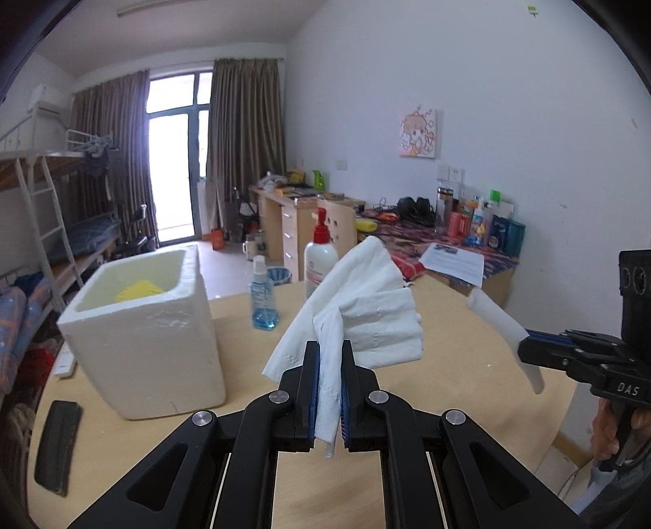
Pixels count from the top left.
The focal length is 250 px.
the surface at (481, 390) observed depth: 28.4 centimeters
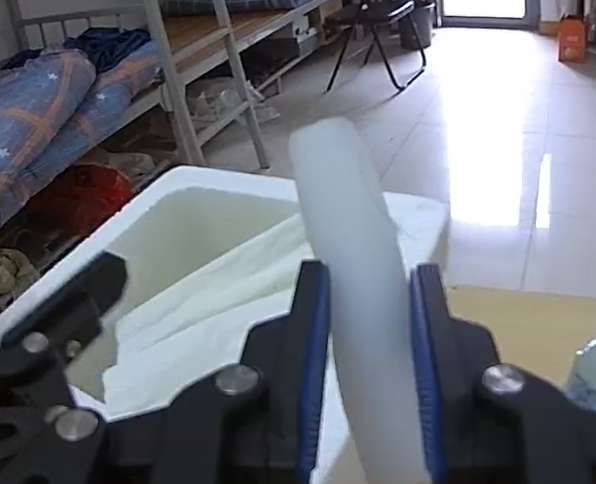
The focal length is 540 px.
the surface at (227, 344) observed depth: 23.5 centimeters
